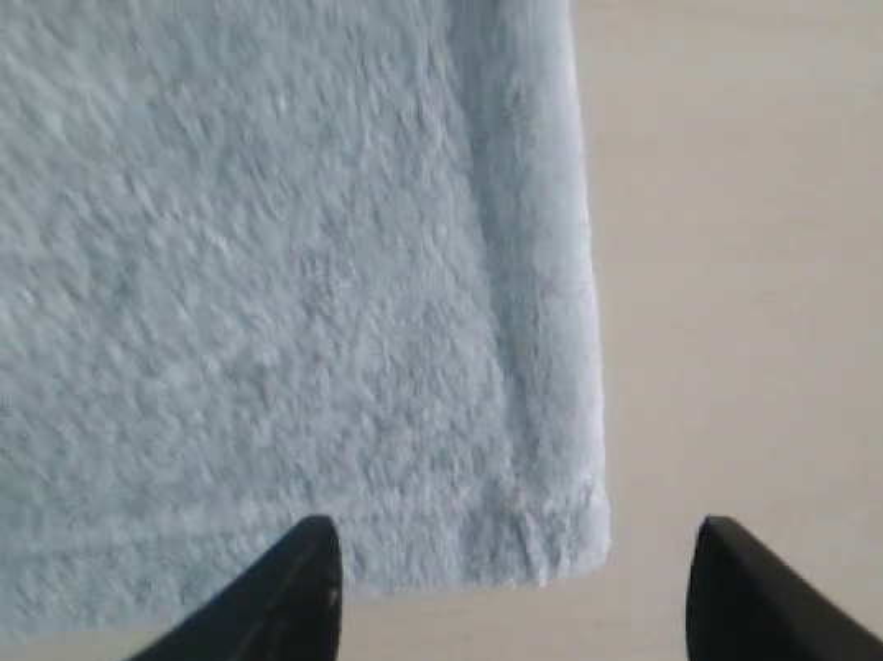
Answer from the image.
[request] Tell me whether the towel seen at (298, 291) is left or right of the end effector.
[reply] left
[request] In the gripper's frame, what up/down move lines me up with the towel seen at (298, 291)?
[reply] 1.0 inches up
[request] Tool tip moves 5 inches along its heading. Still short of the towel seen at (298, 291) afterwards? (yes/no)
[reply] no
